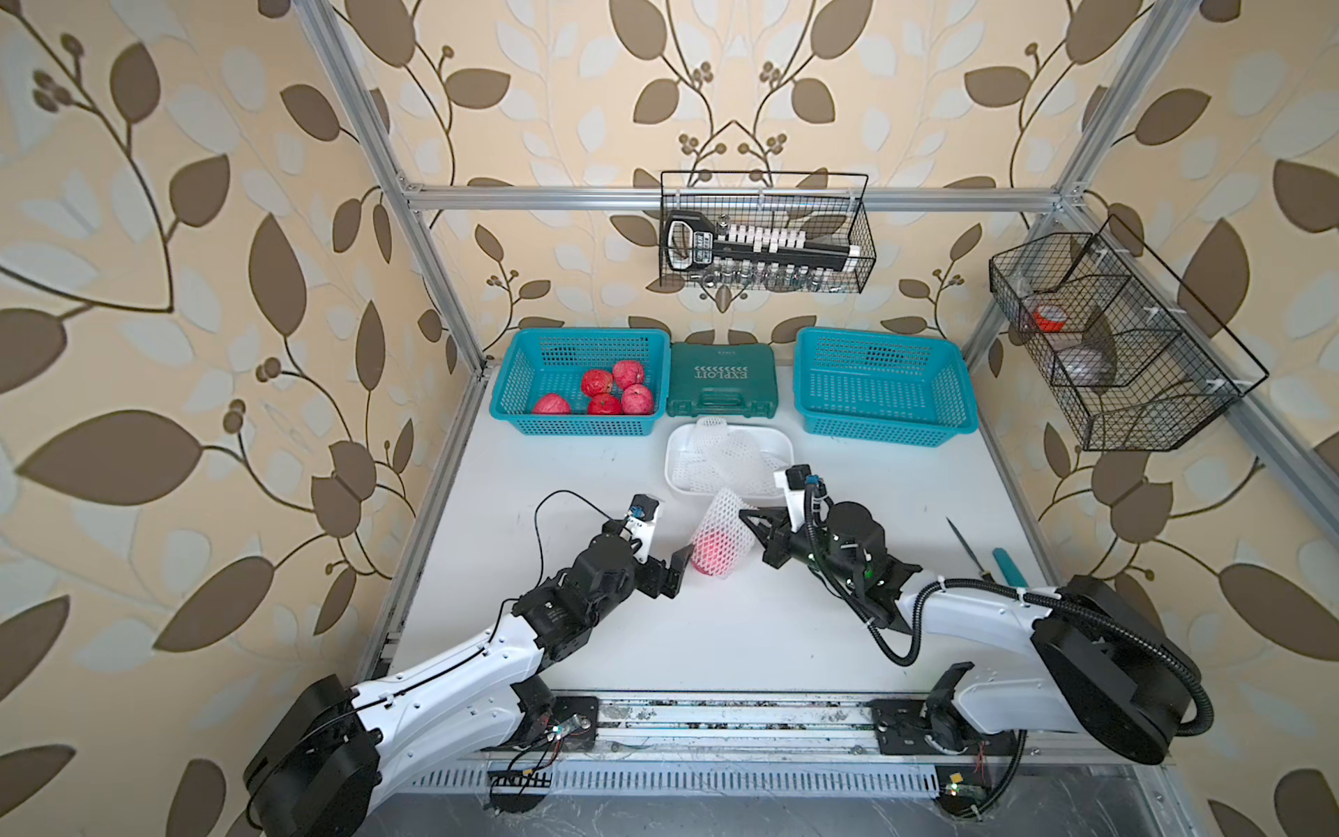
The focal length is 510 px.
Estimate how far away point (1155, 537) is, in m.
0.77
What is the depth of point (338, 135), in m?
0.81
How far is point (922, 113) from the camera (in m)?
0.84
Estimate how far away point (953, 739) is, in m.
0.65
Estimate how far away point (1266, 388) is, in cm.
61.3
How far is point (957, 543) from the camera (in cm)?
93.8
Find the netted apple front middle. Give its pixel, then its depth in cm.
(597, 382), 112.0 cm
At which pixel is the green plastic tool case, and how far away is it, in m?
(705, 379), 1.140 m
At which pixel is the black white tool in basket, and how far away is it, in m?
(727, 253), 0.871 m
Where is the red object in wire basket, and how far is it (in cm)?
(1049, 318), 82.2 cm
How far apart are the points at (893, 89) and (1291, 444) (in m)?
0.69
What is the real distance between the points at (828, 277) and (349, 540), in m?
0.91
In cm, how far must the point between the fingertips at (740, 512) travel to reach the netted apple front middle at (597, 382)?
47.0
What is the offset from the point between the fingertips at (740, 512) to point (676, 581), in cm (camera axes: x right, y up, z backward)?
-10.0, -8.2, 8.8
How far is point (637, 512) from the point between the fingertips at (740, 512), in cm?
19.7
